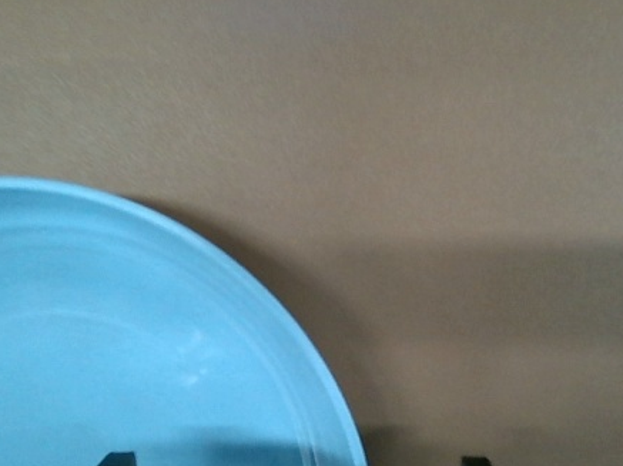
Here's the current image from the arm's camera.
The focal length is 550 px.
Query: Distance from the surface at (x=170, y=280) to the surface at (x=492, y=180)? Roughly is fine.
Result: Looks like 10 centimetres.
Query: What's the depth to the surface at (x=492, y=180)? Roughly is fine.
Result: Estimated at 17 centimetres.
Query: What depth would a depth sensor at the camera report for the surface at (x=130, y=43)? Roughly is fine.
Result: It's roughly 18 centimetres from the lens.
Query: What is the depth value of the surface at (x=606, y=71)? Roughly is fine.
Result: It's roughly 16 centimetres from the lens.
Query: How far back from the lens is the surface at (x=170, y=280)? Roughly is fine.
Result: Around 17 centimetres.
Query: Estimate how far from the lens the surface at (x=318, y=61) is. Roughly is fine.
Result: 17 centimetres or so.
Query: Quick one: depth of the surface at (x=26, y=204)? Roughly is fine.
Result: 17 centimetres or so.
